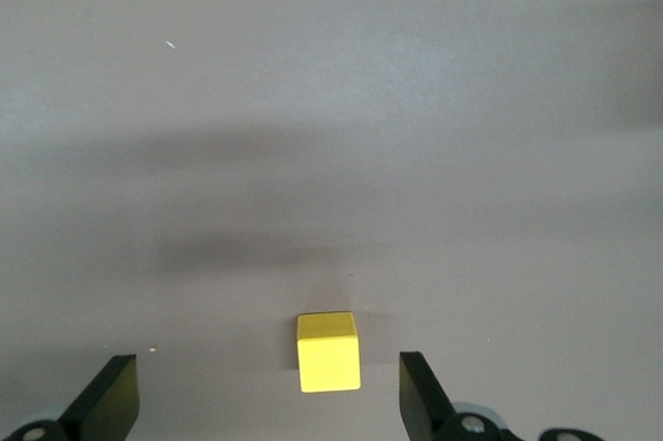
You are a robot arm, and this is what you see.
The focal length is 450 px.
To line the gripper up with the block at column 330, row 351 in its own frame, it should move 1.5 inches right and 3.5 inches down.
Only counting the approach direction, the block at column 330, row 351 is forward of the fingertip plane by 7.6 inches.
